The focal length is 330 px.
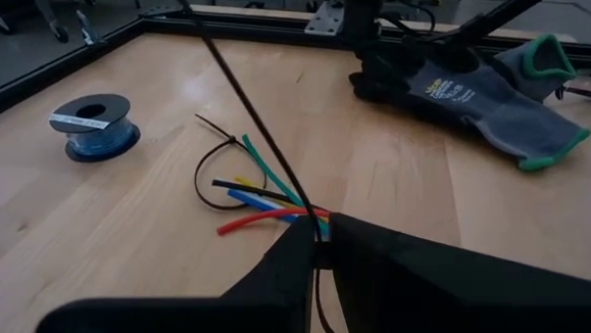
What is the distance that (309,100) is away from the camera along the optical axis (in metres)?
0.39

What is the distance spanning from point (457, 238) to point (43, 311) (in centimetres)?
26.9

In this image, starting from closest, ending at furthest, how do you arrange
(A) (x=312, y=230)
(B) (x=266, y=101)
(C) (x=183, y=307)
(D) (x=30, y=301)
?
1. (C) (x=183, y=307)
2. (A) (x=312, y=230)
3. (D) (x=30, y=301)
4. (B) (x=266, y=101)

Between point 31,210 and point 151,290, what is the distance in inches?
5.18

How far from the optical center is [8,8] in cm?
295.0

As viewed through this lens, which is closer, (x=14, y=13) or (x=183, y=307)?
(x=183, y=307)

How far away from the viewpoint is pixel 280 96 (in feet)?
1.29

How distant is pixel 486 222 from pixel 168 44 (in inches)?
19.69

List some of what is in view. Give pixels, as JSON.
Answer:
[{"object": "blue wire spool", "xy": [93, 124]}, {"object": "ziptie", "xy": [315, 231]}]

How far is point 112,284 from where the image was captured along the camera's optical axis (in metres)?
0.20

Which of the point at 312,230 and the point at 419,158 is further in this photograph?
the point at 419,158

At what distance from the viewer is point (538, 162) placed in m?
0.29

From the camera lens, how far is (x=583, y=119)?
36.2cm

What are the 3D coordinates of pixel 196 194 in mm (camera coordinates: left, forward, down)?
(80, 265, 23)

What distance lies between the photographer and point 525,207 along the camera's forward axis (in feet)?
0.84

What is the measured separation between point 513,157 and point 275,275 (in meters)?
0.32

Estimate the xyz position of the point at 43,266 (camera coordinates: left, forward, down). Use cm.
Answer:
(16.5, 21.2, 6.5)

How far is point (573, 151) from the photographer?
0.32 m
